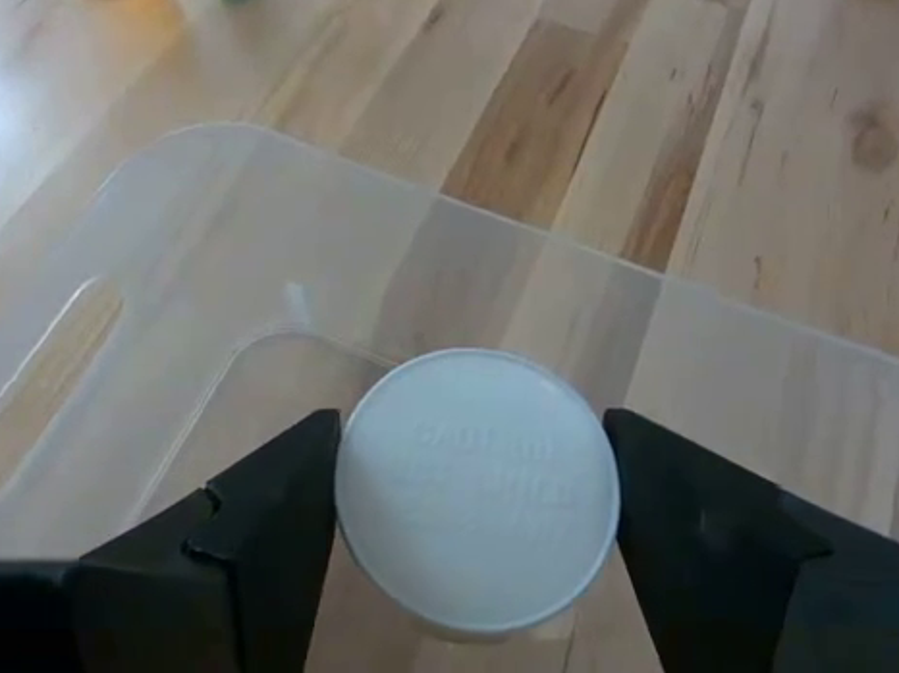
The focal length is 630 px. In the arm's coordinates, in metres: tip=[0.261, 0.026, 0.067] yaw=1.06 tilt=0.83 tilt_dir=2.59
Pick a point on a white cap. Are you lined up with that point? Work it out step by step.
White cap: at (477, 463)
Spot straight below the gripper: (480, 441)
Error right in the image ≈ -0.002 m
Error up in the image ≈ -0.008 m
Image right, in the arm's axes = (cos(yaw), sin(yaw)) = (cos(1.06), sin(1.06)) = (0.489, 0.872)
Image up, in the arm's axes = (-sin(yaw), cos(yaw)) = (-0.872, 0.489)
Move = error right * image right + error up * image up = -0.002 * (0.489, 0.872) + (-0.008) * (-0.872, 0.489) = (0.006, -0.006) m
Target = tip + move = (0.261, 0.026) + (0.006, -0.006) = (0.267, 0.020) m
Distance to move = sqrt(0.006^2 + (-0.006)^2) = 0.008 m
Lined up (within 0.02 m)? 0.008 < 0.02, so yes
